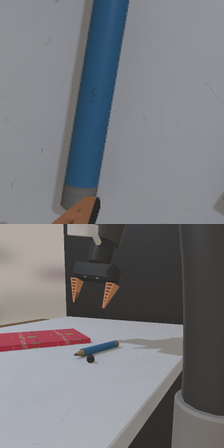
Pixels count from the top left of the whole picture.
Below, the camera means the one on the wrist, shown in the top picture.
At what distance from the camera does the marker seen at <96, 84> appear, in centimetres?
22.6 centimetres
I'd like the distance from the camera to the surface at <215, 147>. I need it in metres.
0.244 metres
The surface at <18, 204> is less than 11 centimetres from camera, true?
nope
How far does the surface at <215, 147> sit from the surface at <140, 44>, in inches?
2.8 inches
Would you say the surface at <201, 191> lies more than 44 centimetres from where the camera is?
nope
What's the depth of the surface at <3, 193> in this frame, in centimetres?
25.5 centimetres
